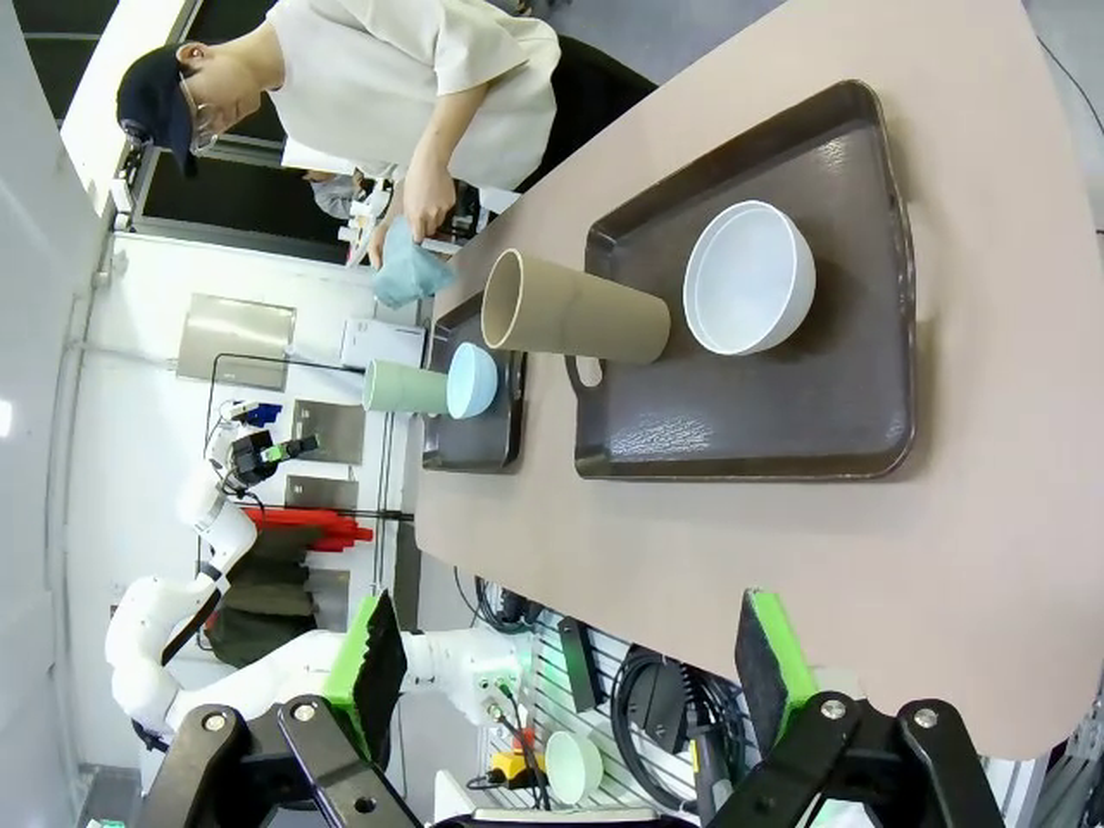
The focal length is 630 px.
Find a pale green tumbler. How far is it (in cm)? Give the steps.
Location: (397, 387)
Edges: (404, 410), (406, 365)
Span in pixels = √((406 − 404)² + (410 − 365)²) = 45 px
True span ≈ 7.4 cm
Distance from the camera = focal length × true span ÷ span in pixels = 630 × 7.4 ÷ 45 = 103.6 cm
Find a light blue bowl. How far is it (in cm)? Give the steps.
Location: (473, 371)
Edges: (472, 345), (472, 416)
Span in pixels = 416 − 345 = 71 px
True span ≈ 10.2 cm
Distance from the camera = focal length × true span ÷ span in pixels = 630 × 10.2 ÷ 71 = 90.5 cm
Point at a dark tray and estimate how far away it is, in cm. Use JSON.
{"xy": [818, 406], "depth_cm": 41.9}
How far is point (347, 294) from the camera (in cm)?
422.8
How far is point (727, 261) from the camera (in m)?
0.472
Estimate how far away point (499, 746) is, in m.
1.041
